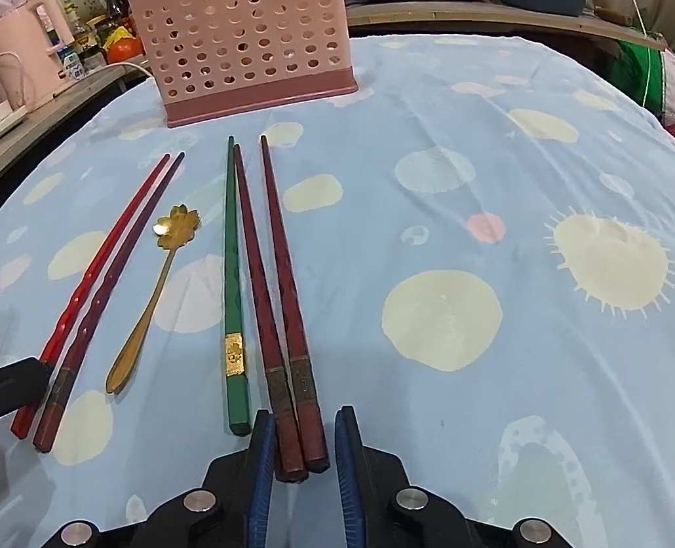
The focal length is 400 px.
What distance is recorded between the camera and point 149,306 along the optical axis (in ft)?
0.58

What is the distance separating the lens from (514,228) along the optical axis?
180 mm

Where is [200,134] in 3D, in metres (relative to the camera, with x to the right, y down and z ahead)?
(-0.113, -0.121, 0.318)

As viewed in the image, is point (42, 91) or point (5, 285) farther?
point (42, 91)

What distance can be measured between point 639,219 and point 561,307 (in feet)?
0.31

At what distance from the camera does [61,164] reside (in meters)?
0.36

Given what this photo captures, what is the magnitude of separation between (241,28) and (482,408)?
0.33 metres

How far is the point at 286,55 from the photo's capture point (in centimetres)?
32.0

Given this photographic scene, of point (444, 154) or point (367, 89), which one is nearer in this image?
point (444, 154)

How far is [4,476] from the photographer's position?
0.373 ft

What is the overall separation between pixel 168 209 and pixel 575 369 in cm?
23.4

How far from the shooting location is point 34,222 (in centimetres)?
27.3

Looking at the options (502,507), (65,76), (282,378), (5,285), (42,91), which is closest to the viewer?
(502,507)

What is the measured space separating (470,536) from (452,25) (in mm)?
761

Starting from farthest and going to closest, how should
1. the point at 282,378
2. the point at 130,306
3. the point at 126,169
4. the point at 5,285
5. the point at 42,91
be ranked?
the point at 42,91 → the point at 126,169 → the point at 5,285 → the point at 130,306 → the point at 282,378

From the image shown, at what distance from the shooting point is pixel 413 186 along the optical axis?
0.21 meters

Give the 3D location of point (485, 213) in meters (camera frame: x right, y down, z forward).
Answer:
(0.073, -0.031, 0.189)

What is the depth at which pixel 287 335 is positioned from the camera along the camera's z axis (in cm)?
14.9

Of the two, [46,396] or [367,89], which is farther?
[367,89]

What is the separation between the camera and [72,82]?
71.4cm

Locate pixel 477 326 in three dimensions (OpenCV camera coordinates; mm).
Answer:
(52, 18, 144)

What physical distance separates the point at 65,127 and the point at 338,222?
1.804 ft

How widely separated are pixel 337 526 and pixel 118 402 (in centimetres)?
9.9
